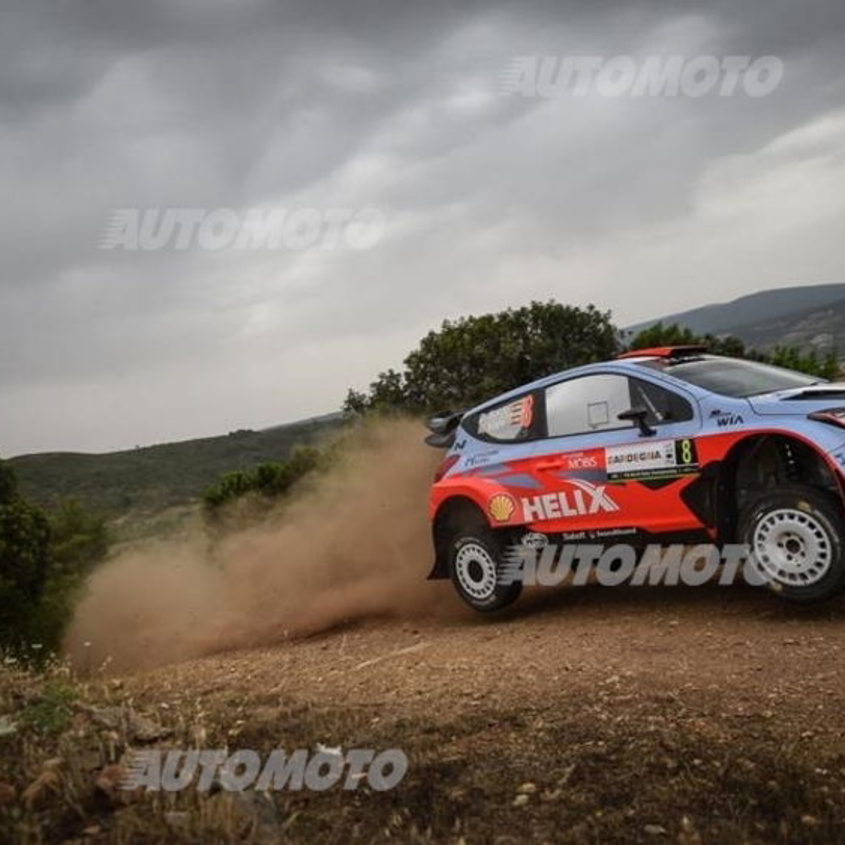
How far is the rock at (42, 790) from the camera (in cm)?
363.1
